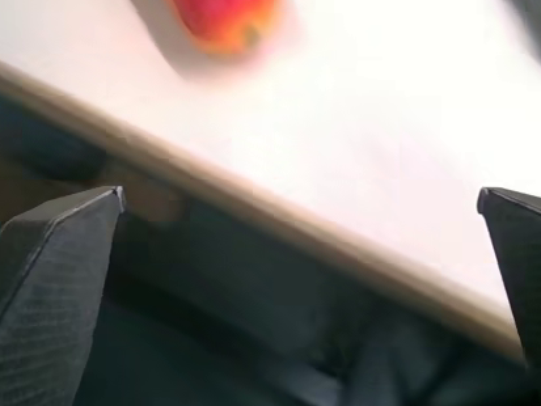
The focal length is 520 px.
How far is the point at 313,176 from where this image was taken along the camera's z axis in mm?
196

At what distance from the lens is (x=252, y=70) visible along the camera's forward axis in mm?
216

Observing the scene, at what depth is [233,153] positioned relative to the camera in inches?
7.72

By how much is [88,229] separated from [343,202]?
0.398ft

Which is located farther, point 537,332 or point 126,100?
point 126,100

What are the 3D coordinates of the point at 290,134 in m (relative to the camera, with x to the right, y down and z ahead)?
(0.008, -0.027, 0.204)

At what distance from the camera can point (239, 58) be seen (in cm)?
21.7

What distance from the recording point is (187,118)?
20.0 cm

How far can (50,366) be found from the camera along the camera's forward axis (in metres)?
0.072

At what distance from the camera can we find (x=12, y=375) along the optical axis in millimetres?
62

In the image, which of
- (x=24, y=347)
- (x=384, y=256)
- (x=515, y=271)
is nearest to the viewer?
(x=24, y=347)

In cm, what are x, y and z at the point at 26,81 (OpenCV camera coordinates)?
(-9.6, -4.8, 19.8)

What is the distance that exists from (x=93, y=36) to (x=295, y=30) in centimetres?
8.8

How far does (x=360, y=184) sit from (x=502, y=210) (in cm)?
10.2

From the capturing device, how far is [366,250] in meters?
0.188

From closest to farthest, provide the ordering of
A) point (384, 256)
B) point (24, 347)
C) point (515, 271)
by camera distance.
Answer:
point (24, 347), point (515, 271), point (384, 256)

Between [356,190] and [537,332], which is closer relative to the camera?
[537,332]

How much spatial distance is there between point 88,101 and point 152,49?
3.8 cm

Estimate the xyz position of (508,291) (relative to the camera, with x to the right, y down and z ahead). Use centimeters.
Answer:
(4.3, 1.6, 9.5)

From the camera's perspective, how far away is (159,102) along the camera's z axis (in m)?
0.202

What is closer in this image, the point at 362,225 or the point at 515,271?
the point at 515,271

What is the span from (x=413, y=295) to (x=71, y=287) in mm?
142

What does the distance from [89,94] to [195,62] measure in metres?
0.045
